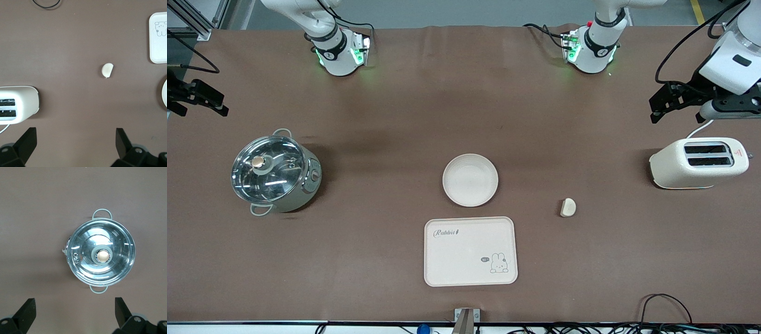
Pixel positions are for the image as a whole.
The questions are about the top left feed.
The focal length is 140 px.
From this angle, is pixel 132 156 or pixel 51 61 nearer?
pixel 132 156

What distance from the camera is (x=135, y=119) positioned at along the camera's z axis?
624 mm

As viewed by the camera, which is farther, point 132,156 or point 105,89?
point 105,89

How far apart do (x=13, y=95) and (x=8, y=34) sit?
324 mm

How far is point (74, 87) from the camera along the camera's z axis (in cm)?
62.8

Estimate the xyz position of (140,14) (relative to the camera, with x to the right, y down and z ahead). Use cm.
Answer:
(25.6, -30.8, 59.9)

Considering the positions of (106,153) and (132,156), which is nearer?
(132,156)

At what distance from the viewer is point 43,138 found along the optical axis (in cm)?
64.6

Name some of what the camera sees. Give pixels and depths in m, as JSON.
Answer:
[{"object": "toaster", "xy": [5, 106], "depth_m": 0.504}]

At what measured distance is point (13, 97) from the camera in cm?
48.1

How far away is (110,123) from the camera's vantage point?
2.067 feet

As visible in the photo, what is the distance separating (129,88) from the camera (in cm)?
61.8

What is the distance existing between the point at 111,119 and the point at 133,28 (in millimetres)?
428

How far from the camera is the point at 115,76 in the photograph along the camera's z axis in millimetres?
618

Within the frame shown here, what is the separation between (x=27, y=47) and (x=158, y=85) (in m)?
0.630

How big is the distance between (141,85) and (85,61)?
0.907 feet

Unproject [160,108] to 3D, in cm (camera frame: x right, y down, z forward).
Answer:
(35.6, 11.6, 61.8)

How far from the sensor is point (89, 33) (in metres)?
0.613
